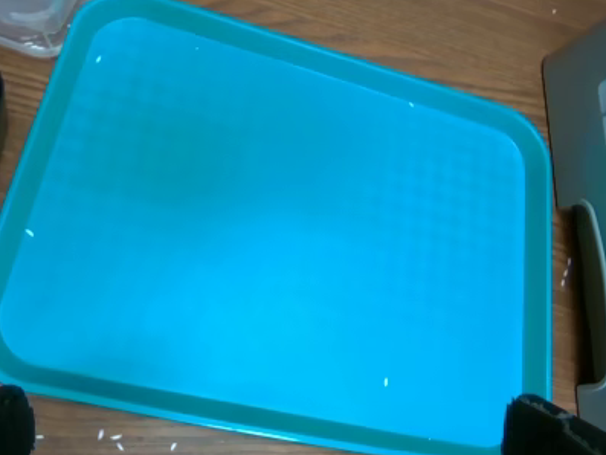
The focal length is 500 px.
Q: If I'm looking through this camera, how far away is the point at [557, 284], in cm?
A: The point at [557, 284] sits about 43.9 centimetres away.
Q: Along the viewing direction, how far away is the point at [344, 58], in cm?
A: Looks like 41.8 centimetres.
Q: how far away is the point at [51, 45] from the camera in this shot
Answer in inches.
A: Roughly 14.0 inches from the viewpoint.
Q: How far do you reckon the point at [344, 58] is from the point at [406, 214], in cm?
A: roughly 13.9 centimetres
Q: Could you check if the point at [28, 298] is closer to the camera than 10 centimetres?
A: No.
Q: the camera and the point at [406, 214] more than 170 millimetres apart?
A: Yes.
